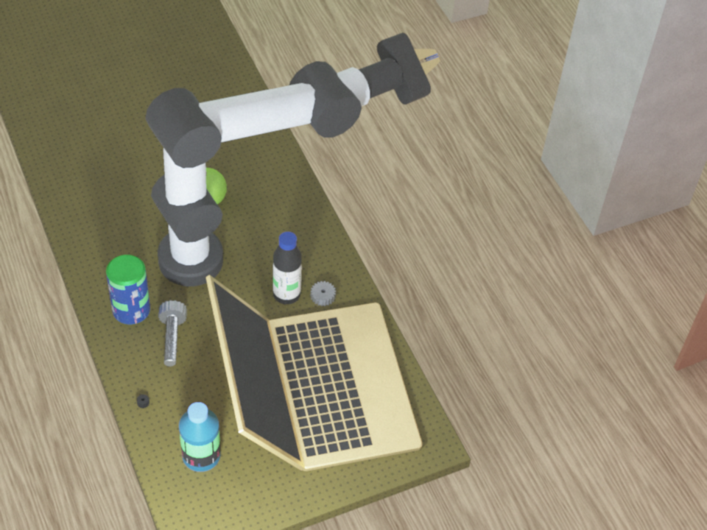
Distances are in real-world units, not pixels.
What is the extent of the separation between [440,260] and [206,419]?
1.66 metres

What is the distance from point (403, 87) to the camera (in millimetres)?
2290

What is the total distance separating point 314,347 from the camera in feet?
7.48

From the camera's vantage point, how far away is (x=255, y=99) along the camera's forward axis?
7.040 ft

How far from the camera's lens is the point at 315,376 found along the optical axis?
2.24 meters

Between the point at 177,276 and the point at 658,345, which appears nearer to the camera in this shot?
the point at 177,276

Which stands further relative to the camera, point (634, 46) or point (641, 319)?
point (641, 319)

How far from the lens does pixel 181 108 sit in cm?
208.8

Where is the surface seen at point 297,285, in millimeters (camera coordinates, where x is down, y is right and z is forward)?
(36, -98, 2319)

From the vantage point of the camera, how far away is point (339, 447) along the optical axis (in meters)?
2.16

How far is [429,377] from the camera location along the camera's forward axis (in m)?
3.39

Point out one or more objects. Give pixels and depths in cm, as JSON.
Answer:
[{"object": "bottle", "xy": [287, 269], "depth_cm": 226.8}, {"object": "laptop", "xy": [314, 383], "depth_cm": 223.5}]

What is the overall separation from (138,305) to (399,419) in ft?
1.61

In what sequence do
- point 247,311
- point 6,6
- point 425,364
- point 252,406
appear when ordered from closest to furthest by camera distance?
point 252,406 → point 247,311 → point 6,6 → point 425,364

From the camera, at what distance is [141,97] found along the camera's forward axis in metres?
2.64

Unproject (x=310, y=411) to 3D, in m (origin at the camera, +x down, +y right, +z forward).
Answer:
(0.246, -0.072, 2.200)

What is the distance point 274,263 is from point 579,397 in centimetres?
135.2

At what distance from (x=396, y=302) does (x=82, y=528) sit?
1016mm
